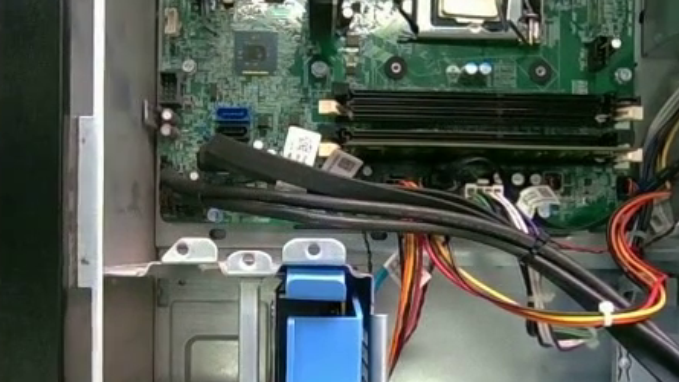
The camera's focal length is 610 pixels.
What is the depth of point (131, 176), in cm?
26.6
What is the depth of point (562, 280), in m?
0.25
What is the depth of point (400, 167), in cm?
30.2
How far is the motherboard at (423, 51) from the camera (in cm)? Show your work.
Real span ≈ 24.8 cm
Opposite edges: (159, 51), (633, 51)
Apparent span = 633 − 159 = 474 px
Distance = focal length × real span ÷ apparent span = 610 × 24.8 ÷ 474 = 31.9 cm
